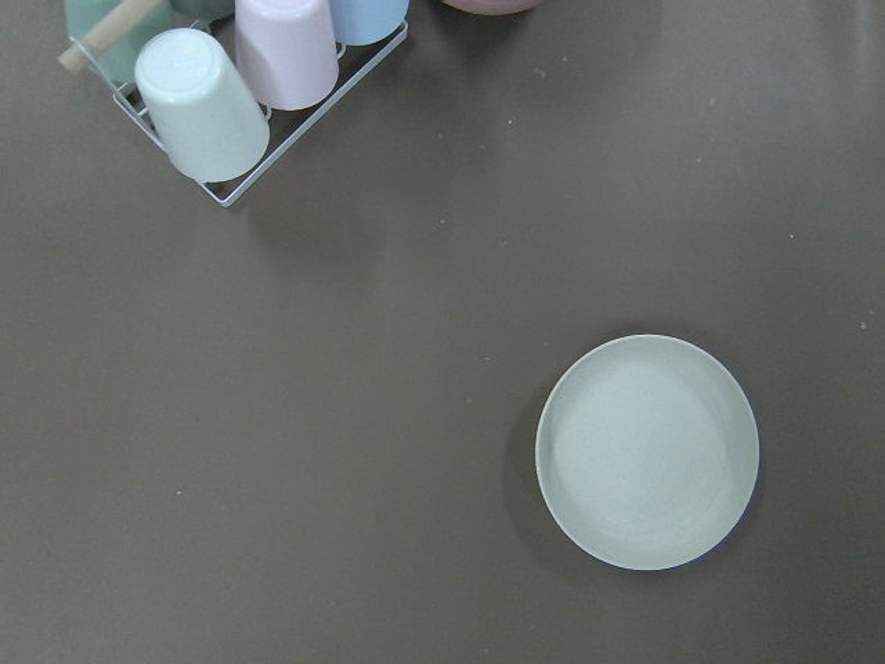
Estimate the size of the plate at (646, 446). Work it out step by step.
Actual size ≈ 19.1 cm
Edge pixels: (647, 335), (647, 569)
Size in pixels = 569 - 335 = 234 px
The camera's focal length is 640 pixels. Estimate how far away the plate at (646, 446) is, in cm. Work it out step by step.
Distance from the camera = focal length × actual size / size in pixels = 640 × 19.1 / 234 = 52.2 cm
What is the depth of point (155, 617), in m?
0.50
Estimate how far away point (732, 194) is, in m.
0.59
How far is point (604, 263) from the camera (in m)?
0.57
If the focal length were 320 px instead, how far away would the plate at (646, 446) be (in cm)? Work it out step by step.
Distance from the camera = focal length × actual size / size in pixels = 320 × 19.1 / 234 = 26.1 cm
